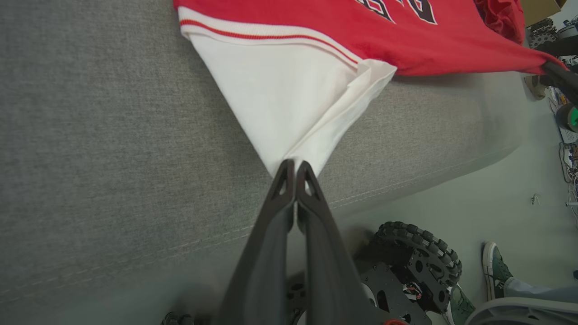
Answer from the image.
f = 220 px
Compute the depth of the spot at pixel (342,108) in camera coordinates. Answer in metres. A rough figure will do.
0.15 m
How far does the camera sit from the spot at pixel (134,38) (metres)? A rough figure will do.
0.11 m
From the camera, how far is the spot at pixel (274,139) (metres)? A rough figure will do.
0.13 m
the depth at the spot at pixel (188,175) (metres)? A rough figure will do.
0.12 m
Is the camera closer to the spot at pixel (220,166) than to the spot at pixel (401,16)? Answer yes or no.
yes
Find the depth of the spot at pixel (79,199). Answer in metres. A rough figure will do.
0.10 m
